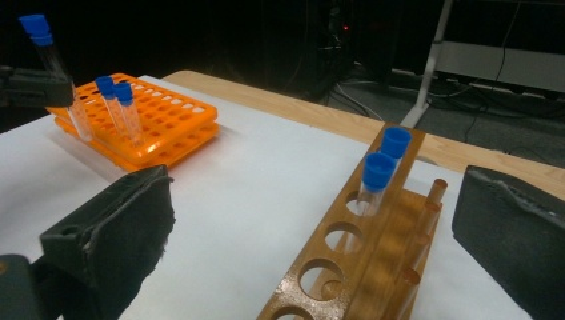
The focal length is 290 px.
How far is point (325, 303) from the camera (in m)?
0.137
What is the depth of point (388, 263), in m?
0.228
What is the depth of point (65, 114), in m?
0.380
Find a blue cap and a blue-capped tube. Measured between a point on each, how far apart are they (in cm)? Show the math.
Blue cap: pixel (397, 138), depth ≈ 17.5 cm
Blue-capped tube: pixel (123, 88), depth ≈ 27.5 cm
Difference across the image ≈ 22.8 cm
Depth difference = 27.5 − 17.5 = 10.0 cm
Distance = √(difference across the image² + depth difference²) = √(22.8² + 10.0²) = 24.9 cm
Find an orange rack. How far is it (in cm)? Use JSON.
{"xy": [177, 118], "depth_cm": 36.1}
